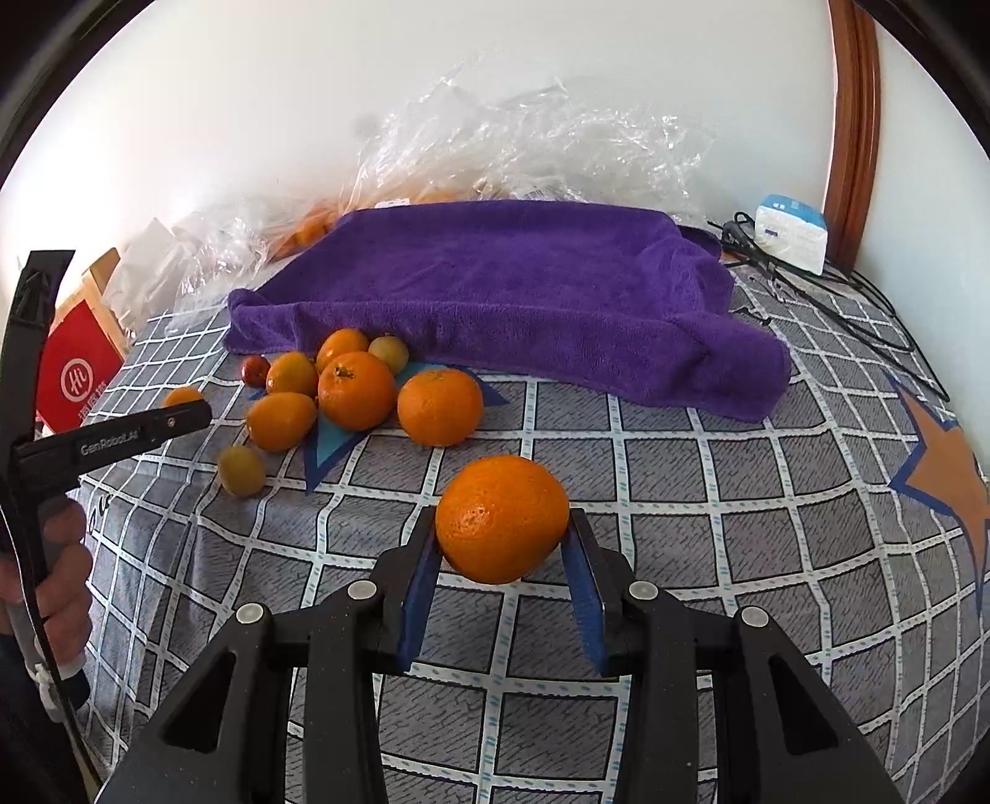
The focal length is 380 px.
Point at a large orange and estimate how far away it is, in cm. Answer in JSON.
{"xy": [503, 514], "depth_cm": 9.5}
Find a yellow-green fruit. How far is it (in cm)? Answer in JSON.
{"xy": [239, 464], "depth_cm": 15.9}
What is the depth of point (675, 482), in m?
0.156
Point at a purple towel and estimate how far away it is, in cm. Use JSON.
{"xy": [596, 297], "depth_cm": 25.3}
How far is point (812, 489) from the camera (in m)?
0.138
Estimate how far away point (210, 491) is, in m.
0.166
